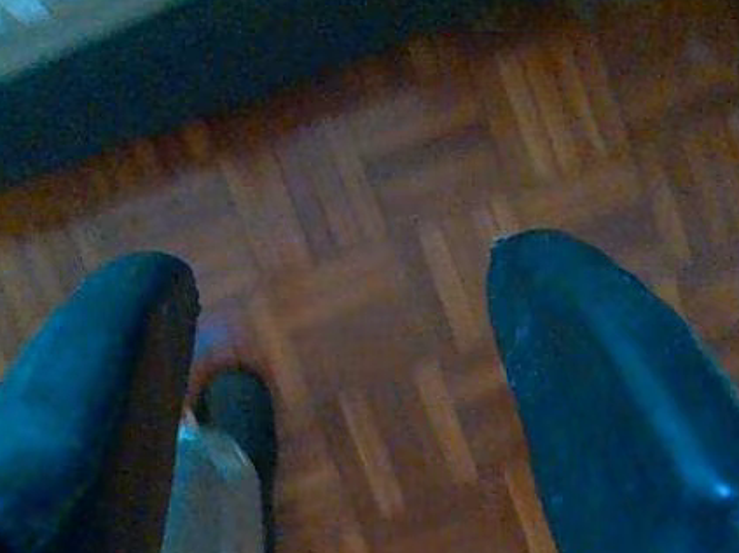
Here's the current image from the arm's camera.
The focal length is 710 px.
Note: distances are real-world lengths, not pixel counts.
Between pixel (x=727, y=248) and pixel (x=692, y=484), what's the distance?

72.8 centimetres

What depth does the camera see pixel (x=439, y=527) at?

69.3 centimetres

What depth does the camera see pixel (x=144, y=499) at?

7.1 centimetres

